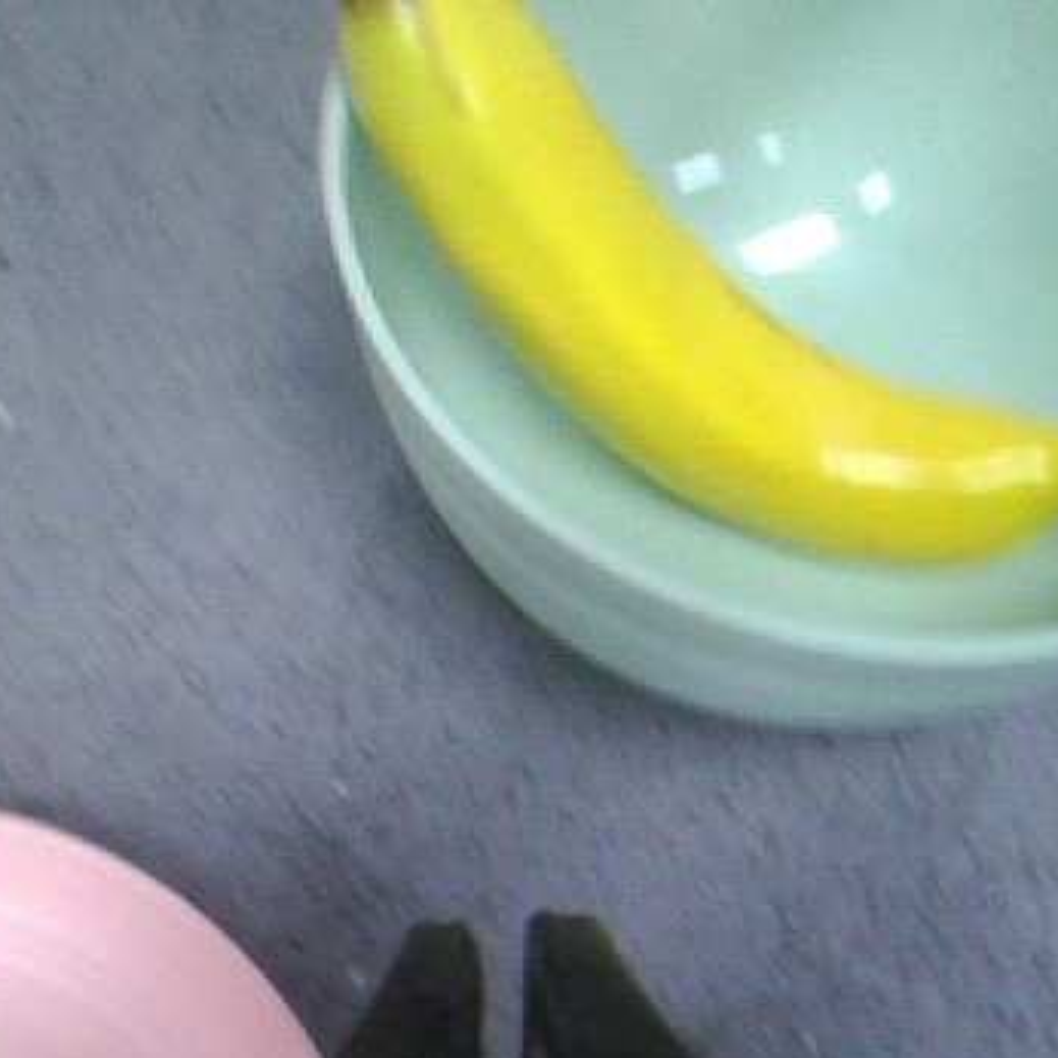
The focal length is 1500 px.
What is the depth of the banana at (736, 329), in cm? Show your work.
True span ≈ 16.3 cm
Endpoints: (352, 102), (1054, 518)
Span in the image = sqrt((1054 - 352)^2 + (518 - 102)^2) = 816 px
Distance from the camera = focal length * true span / span in the image = 1500 * 16.3 / 816 = 30.0 cm
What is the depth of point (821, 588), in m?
0.333
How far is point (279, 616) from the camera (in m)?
0.327
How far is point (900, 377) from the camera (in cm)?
36.3
